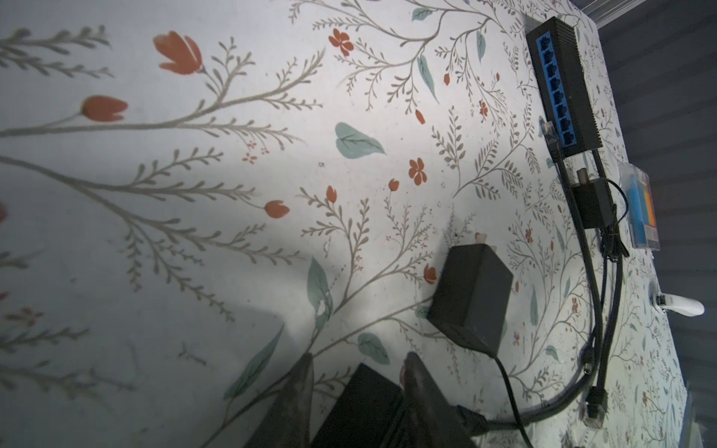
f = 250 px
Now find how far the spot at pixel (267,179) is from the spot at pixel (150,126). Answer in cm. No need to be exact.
4 cm

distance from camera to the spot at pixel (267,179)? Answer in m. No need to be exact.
0.11 m

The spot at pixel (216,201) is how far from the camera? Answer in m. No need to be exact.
0.10 m

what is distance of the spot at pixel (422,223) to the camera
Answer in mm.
156 mm

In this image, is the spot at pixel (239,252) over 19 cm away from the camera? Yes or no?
No

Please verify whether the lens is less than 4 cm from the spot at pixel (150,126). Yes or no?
No

